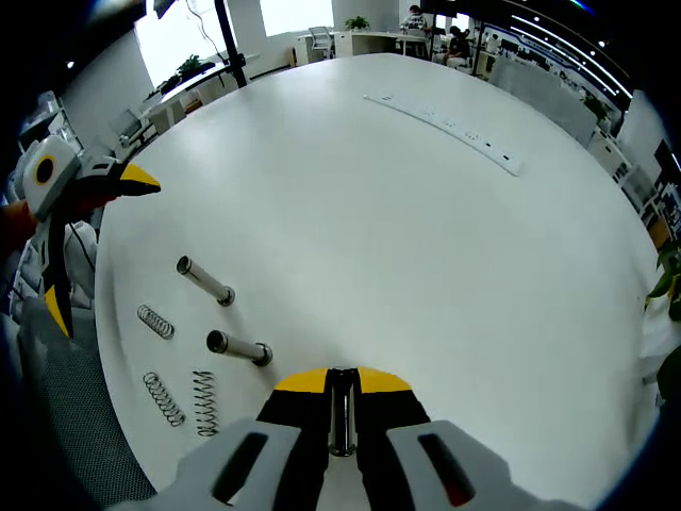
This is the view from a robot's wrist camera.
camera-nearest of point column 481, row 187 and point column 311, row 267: point column 311, row 267
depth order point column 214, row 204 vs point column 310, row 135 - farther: point column 310, row 135
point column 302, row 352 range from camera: 14.4 cm
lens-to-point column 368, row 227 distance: 18.9 cm
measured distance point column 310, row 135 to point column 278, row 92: 28.2 cm
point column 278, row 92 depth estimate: 39.6 cm
